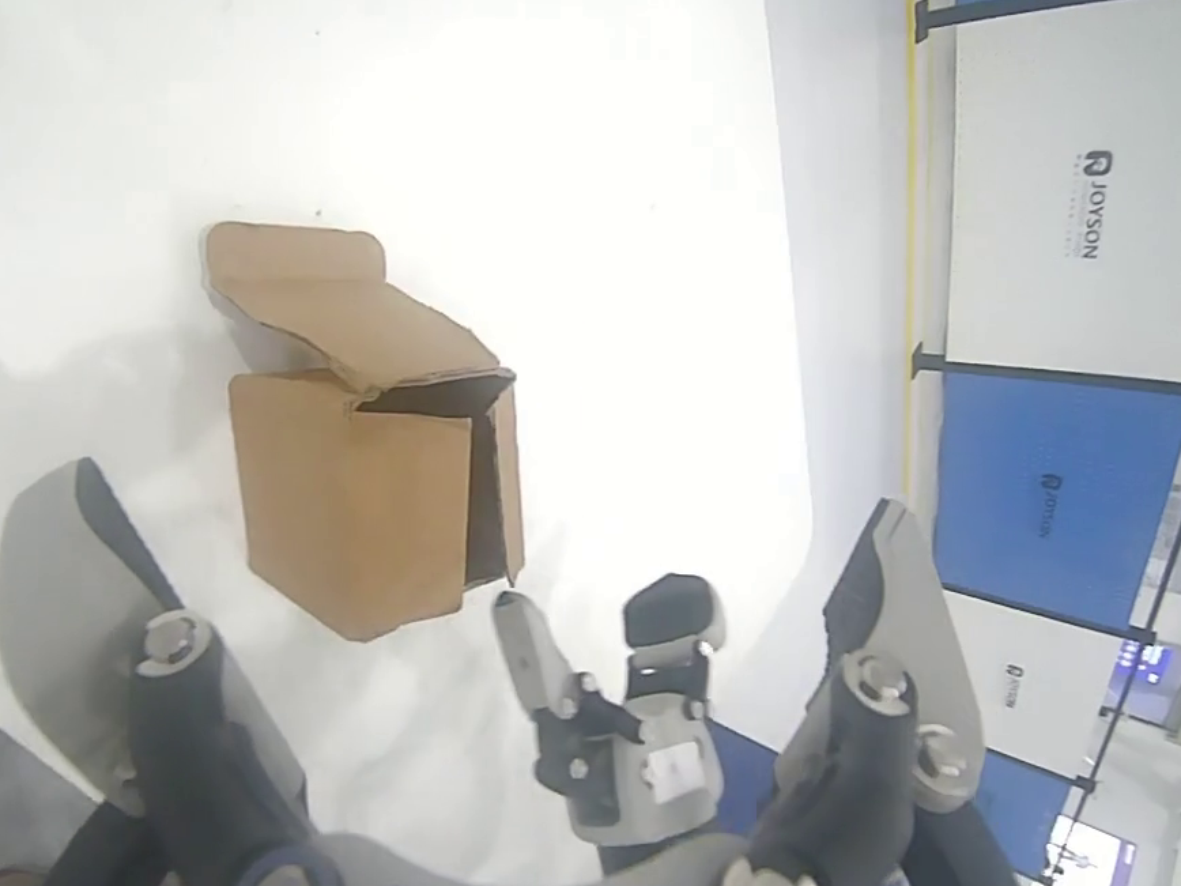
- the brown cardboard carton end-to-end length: 158 mm
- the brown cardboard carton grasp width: 105 mm
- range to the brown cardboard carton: 210 mm
